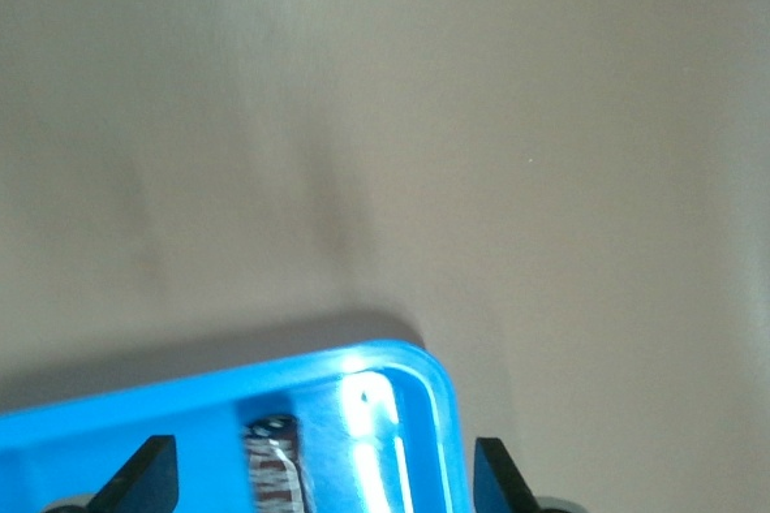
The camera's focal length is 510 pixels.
The tray @ column 379, row 475 lies ahead of the gripper tips, along the gripper axis, by 10.7 centimetres.
In the wrist camera image, the vertical offset of the tray @ column 379, row 475 from the gripper's pointing line is 5.8 centimetres down.
The arm's lateral step to align the jaws with the tray @ column 379, row 475 is 2.2 centimetres right.
